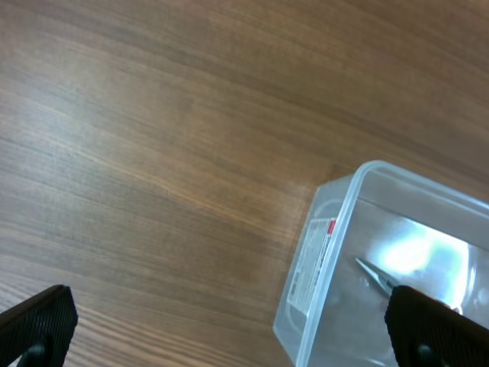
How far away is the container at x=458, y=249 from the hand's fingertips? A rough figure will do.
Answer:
Approx. 39 centimeters
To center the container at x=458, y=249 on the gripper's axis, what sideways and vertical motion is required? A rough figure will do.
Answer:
Right: 26 centimeters, down: 16 centimeters
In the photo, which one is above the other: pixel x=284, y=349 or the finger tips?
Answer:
The finger tips
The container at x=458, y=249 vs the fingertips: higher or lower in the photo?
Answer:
Higher
